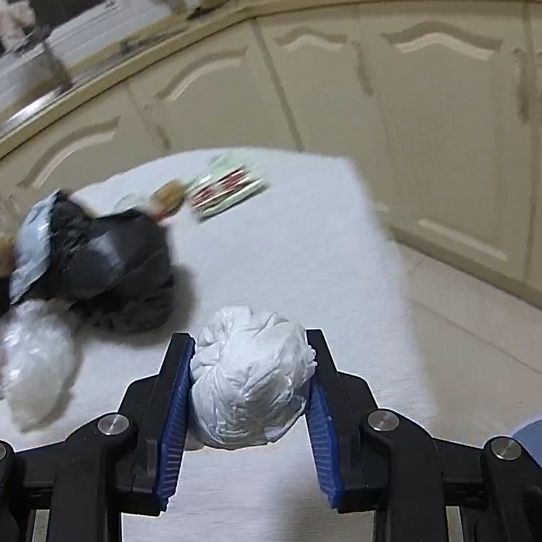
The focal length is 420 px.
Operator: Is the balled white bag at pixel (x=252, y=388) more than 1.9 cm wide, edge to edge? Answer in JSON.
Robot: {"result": true}
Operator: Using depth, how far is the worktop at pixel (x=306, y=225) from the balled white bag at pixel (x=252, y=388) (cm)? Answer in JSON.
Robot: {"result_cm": 22.6}
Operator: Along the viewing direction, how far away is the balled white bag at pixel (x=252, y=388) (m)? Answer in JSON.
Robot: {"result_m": 0.091}
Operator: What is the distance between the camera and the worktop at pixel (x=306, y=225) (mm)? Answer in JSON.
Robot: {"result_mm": 308}
